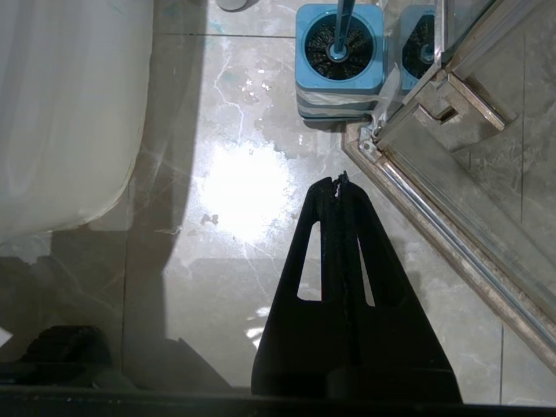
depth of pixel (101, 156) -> About 0.490 m.
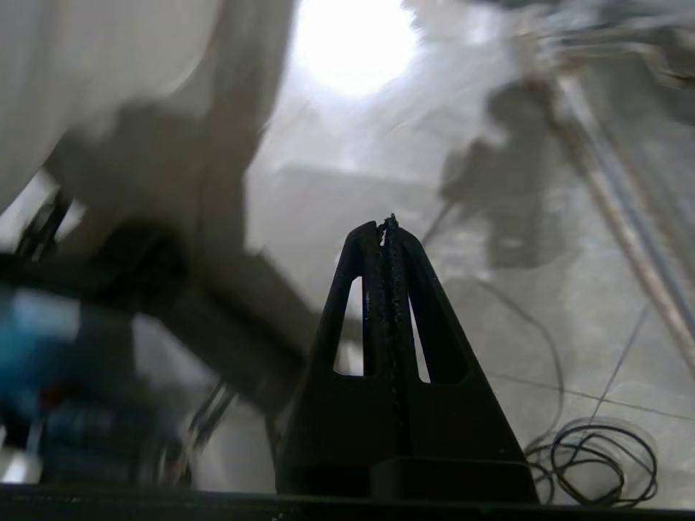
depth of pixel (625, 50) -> About 0.448 m.
